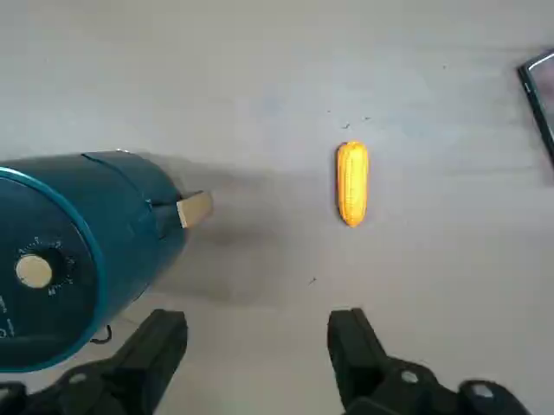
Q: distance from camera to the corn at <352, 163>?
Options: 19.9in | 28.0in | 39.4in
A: 19.9in
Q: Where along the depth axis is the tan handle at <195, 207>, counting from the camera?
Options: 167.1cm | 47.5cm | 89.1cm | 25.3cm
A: 47.5cm
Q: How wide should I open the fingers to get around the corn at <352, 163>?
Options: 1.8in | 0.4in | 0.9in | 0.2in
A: 1.8in
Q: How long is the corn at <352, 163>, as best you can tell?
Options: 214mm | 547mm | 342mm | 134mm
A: 134mm
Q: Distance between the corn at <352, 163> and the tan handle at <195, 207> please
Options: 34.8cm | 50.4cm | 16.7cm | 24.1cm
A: 24.1cm
